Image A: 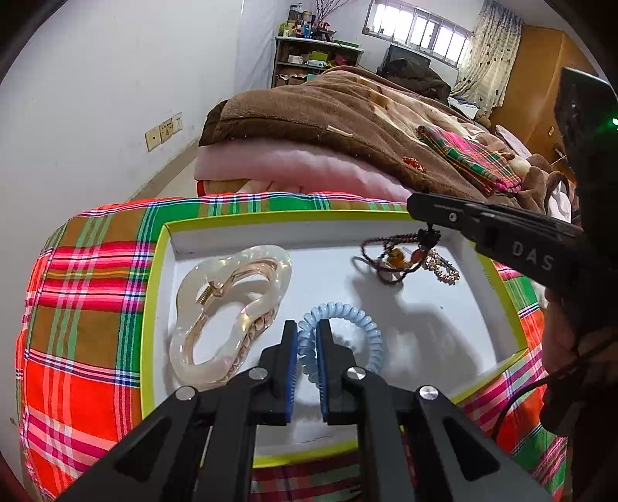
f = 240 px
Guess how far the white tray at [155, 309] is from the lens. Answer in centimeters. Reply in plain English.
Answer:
Close to 11.9cm.
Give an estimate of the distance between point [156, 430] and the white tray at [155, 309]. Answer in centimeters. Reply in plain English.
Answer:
9.0cm
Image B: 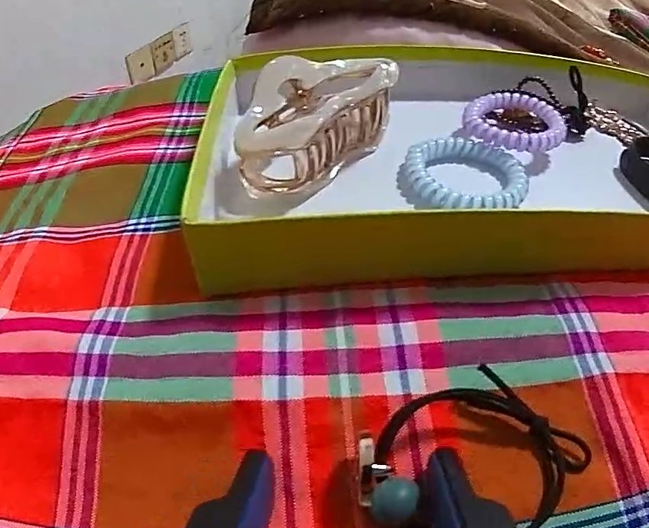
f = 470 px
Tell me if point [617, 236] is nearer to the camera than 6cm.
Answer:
no
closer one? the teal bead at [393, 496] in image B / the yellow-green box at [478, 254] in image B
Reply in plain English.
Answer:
The closer one is the teal bead.
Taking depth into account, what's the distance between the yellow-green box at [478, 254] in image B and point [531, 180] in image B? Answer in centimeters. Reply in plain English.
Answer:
roughly 7.6cm
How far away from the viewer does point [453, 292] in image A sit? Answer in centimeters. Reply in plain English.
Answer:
I'd say 18.8cm.
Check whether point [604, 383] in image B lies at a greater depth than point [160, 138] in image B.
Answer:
no
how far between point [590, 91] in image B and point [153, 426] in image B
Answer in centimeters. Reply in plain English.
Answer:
About 30.4cm, straight-line.
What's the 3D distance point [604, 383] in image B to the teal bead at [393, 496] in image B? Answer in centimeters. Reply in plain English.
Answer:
The distance is about 8.1cm.
